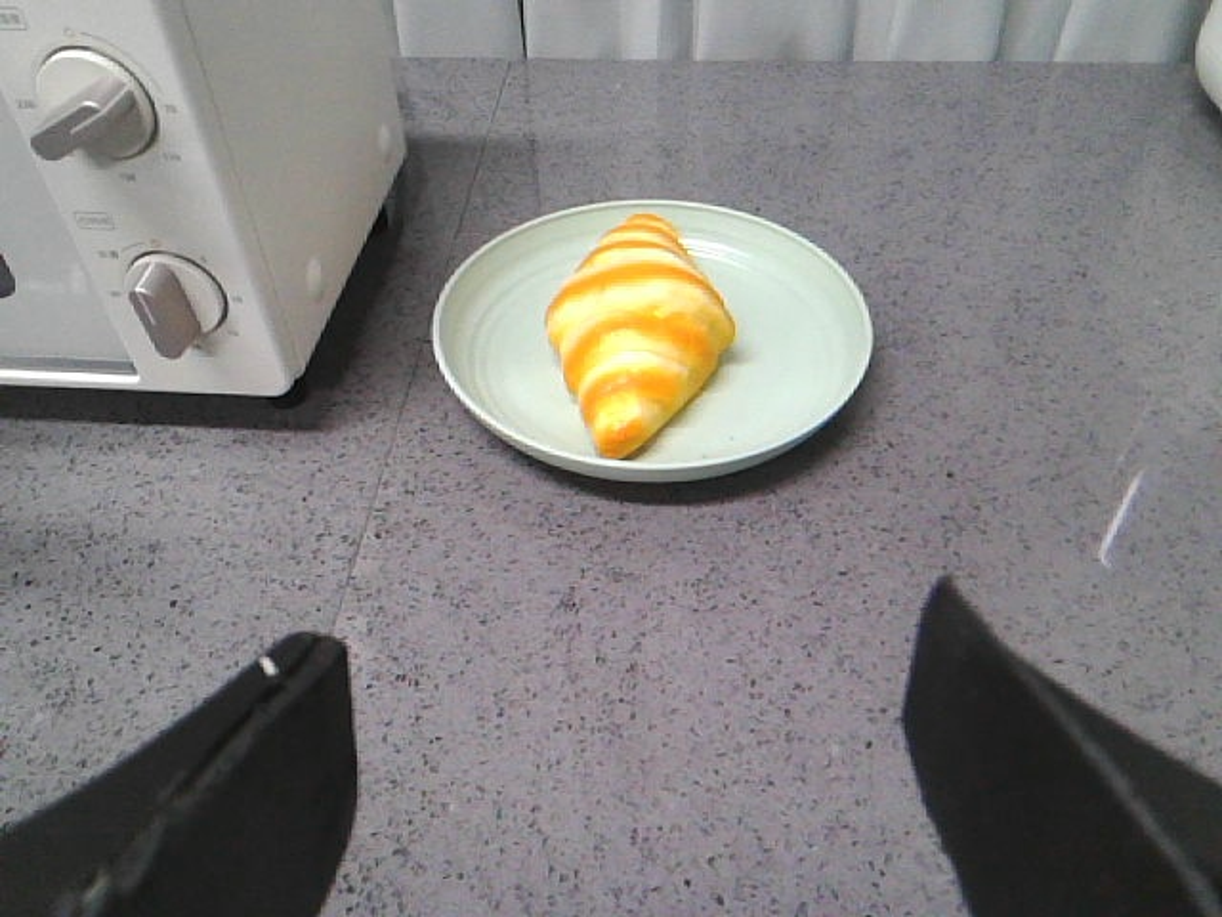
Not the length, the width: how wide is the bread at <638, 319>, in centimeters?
7.5 centimeters
